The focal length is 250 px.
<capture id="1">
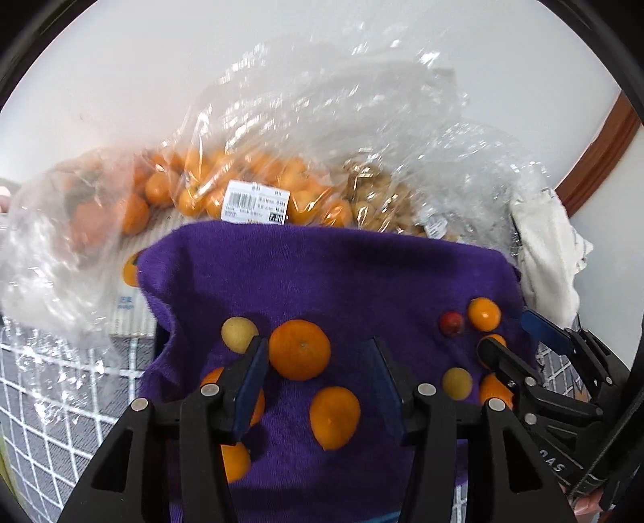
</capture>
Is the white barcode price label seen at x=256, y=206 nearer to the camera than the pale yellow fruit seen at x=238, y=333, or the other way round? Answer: the pale yellow fruit
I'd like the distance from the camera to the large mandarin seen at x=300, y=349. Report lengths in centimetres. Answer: 12.8 centimeters
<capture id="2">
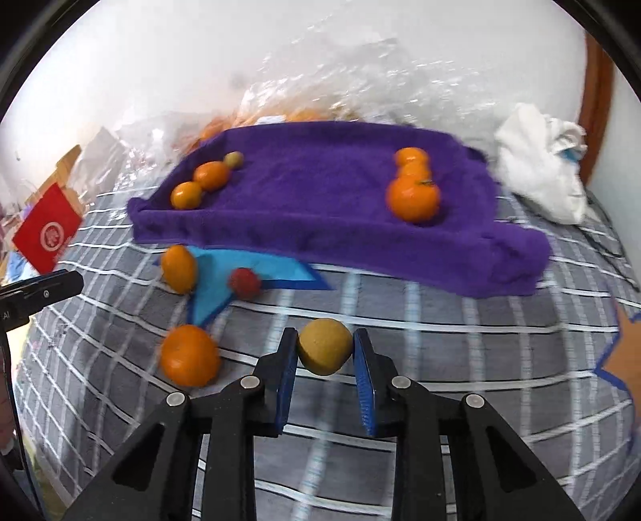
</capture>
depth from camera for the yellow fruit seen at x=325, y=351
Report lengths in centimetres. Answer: 10.4 centimeters
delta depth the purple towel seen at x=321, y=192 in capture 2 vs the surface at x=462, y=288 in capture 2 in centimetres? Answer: 8.0 centimeters
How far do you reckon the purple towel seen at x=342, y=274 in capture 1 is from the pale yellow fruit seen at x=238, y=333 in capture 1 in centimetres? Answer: 8.2 centimeters
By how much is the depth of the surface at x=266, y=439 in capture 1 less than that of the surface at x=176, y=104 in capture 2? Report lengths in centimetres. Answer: 28.0 centimeters
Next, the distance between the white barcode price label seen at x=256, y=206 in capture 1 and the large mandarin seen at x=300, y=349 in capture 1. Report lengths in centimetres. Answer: 11.8 centimeters
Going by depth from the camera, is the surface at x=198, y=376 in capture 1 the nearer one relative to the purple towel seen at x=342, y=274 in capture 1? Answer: yes
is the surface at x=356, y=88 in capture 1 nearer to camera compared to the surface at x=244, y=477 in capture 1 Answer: no
